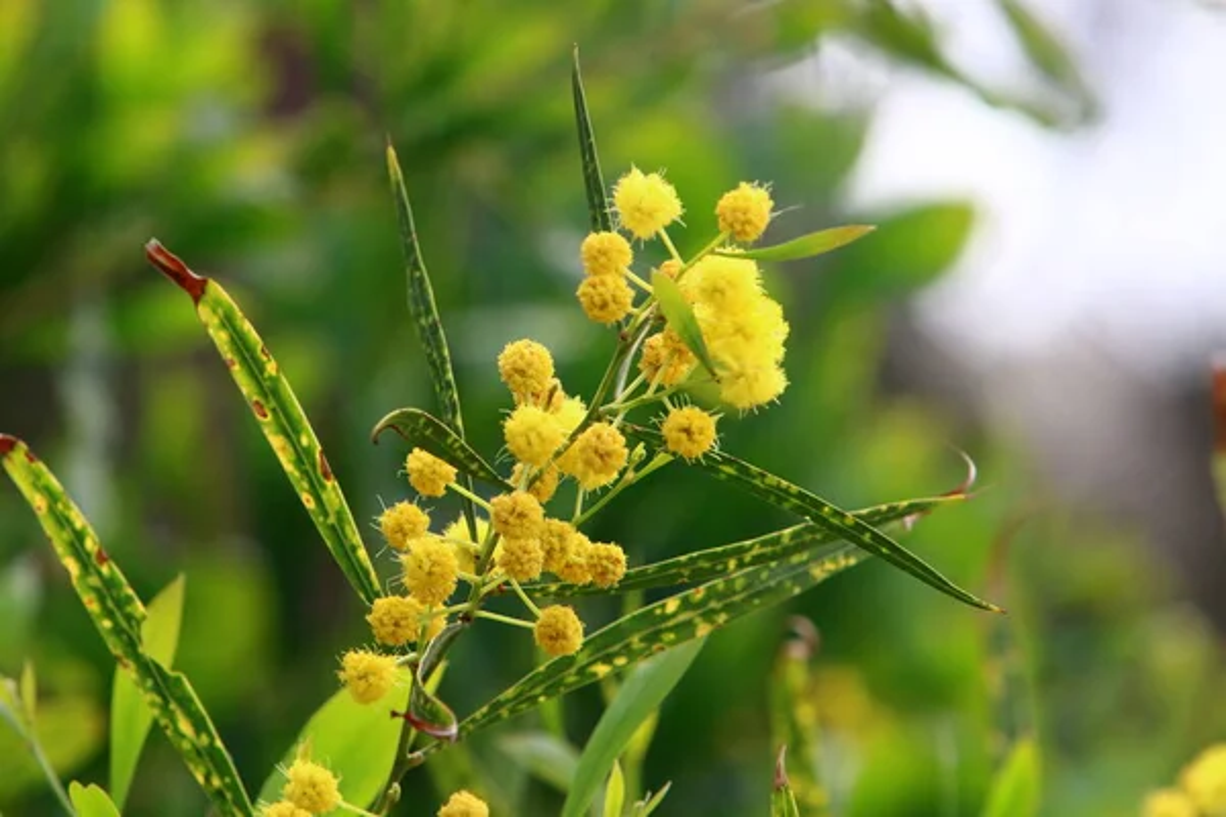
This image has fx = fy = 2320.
What's the distance between point (634, 342) and the fluffy yellow flower ball at (401, 619)? -> 0.046 m
So how far away from us is the curved leaf blade at (661, 630) in this picture? -> 0.320 m
how far away is the long narrow leaf at (738, 552) from the camera in this shot -> 0.310 m
What's the distance to the fluffy yellow flower ball at (401, 619) from the camera position? -> 0.295 m
Please report the distance between the lens and point (415, 570). -> 0.294 m
